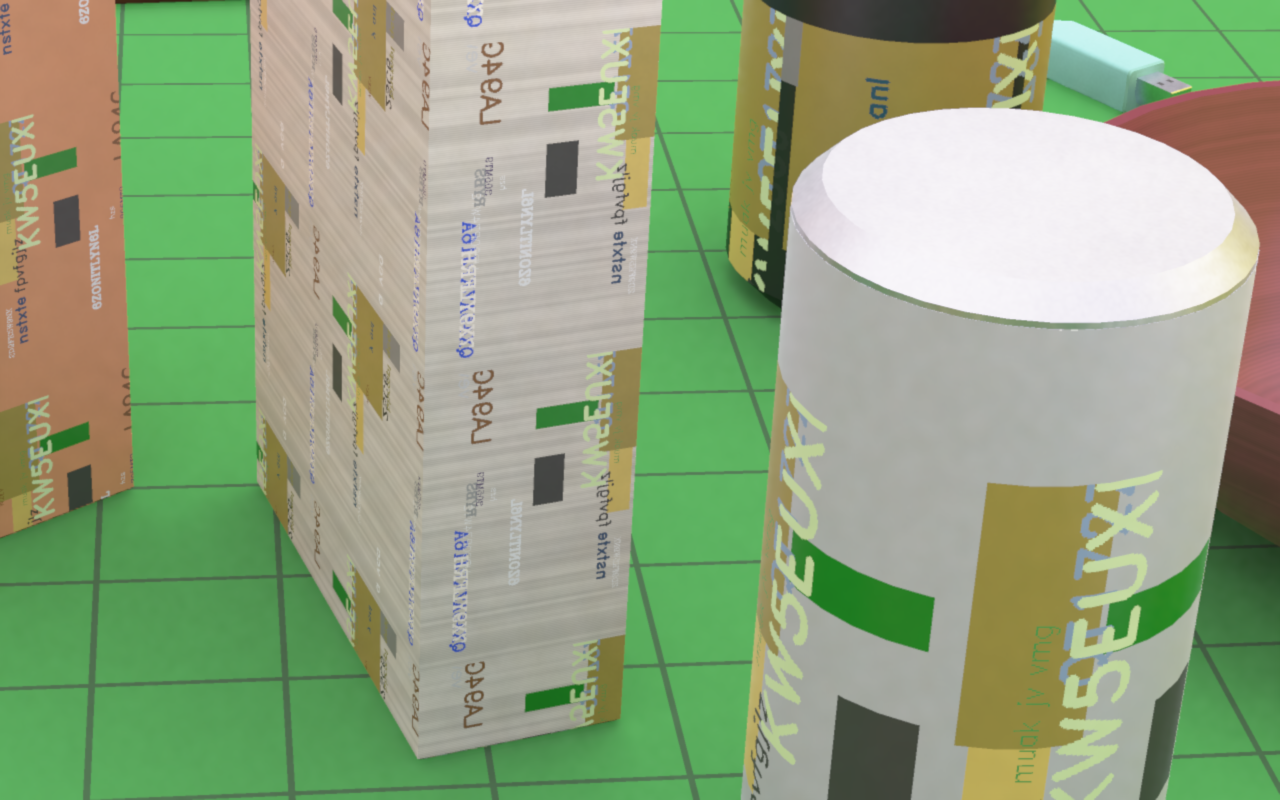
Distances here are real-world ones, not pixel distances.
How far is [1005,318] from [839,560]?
1.92 inches

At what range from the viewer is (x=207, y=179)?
2.251ft

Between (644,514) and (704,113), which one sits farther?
(704,113)

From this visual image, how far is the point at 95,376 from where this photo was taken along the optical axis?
1.780 feet

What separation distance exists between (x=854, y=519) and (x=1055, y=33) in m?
0.38

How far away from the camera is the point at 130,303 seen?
629 mm

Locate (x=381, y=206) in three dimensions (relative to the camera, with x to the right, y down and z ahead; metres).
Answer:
(-0.041, -0.031, 0.460)

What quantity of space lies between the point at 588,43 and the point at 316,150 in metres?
0.07

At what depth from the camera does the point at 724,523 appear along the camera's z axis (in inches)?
22.08

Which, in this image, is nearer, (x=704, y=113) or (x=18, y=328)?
(x=18, y=328)

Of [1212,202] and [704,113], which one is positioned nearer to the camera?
[1212,202]

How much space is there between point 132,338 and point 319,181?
0.447ft

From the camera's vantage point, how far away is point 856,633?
41.4cm

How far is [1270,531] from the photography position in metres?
0.53

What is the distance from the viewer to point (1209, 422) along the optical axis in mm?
403

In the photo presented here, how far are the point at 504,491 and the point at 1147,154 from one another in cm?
11.8

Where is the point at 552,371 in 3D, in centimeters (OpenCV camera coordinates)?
(-1.4, -0.5, 46.1)

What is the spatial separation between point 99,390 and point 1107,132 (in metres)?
0.21

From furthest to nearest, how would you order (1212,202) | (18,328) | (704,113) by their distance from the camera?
(704,113), (18,328), (1212,202)

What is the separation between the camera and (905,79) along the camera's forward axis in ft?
1.96

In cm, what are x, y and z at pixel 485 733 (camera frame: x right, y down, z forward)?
(-2.6, 5.6, 49.0)

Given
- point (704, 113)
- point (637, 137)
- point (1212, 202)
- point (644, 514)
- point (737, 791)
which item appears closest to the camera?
point (1212, 202)

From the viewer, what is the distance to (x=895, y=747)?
419 mm
